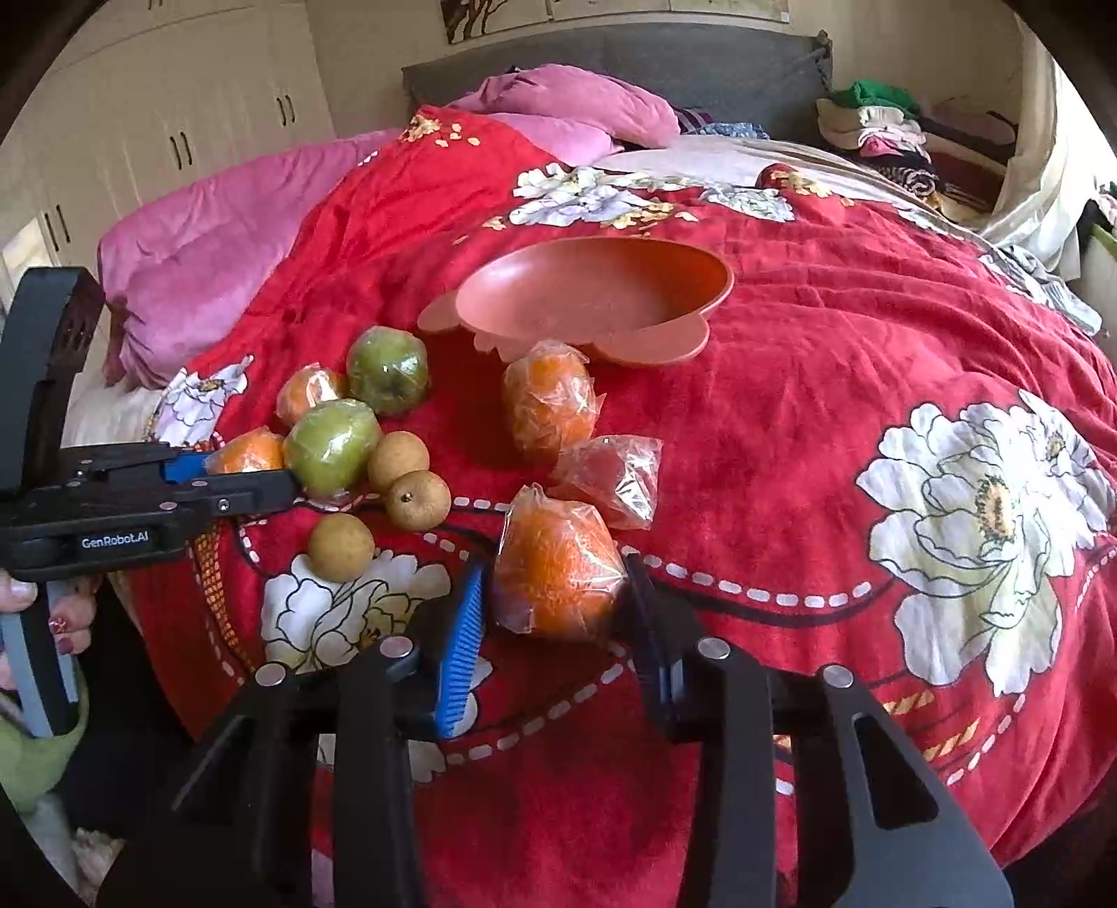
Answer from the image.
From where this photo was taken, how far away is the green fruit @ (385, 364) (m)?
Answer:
0.191
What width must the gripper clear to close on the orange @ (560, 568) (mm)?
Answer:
32
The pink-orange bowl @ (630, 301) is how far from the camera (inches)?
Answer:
9.2
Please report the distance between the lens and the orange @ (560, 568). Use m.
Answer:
0.100
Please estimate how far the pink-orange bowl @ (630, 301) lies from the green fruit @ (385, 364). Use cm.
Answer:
13.9
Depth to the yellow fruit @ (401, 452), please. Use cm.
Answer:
16.5
